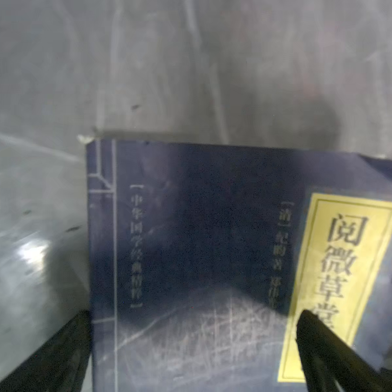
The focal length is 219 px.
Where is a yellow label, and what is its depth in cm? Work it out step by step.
Pixel: (347, 258)
Edge pixels: (294, 282), (369, 298)
Apparent size = √((369 - 294)² + (298 - 282)²) = 77 px
Real size ≈ 3.3 cm
Depth = focal length × real size / apparent size = 219 × 3.3 / 77 = 9.4 cm
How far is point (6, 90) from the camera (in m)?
0.07
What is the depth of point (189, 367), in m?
0.09
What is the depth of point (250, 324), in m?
0.09
